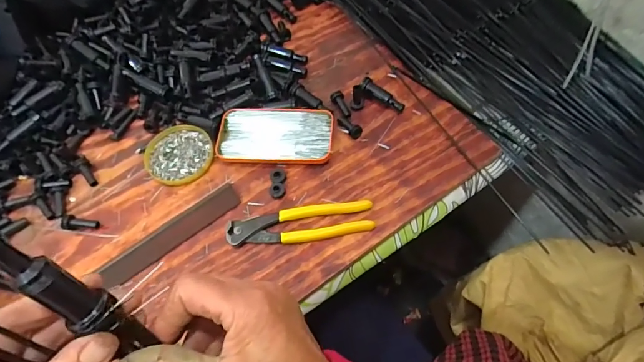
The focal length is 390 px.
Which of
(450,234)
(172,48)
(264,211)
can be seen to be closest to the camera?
(264,211)

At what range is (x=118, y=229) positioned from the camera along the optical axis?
484mm

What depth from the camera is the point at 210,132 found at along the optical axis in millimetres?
520

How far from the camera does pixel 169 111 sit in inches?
21.65

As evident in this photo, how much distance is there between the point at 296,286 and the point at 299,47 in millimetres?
362

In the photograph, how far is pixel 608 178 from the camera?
462 mm

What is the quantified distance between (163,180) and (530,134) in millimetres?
478

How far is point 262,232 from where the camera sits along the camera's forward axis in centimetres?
45.9

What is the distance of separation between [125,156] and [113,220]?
0.09 m

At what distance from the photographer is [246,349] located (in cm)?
22.3

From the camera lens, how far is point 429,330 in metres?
1.10

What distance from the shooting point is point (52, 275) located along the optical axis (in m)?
0.20

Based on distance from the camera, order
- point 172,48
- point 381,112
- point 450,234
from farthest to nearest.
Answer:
point 450,234, point 172,48, point 381,112

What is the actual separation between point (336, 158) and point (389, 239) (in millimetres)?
123

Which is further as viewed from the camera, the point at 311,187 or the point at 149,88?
the point at 149,88

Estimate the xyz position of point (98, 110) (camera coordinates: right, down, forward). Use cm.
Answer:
(-29.9, -9.5, 55.3)

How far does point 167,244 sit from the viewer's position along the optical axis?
46.4 centimetres

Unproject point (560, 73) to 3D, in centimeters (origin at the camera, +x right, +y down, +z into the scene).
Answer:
(30.9, -13.9, 49.2)

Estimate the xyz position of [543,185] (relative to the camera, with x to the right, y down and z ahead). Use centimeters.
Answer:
(28.8, 0.5, 49.1)

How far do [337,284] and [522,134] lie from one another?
1.038 ft

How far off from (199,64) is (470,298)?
0.56 m

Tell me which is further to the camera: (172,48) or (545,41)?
(172,48)
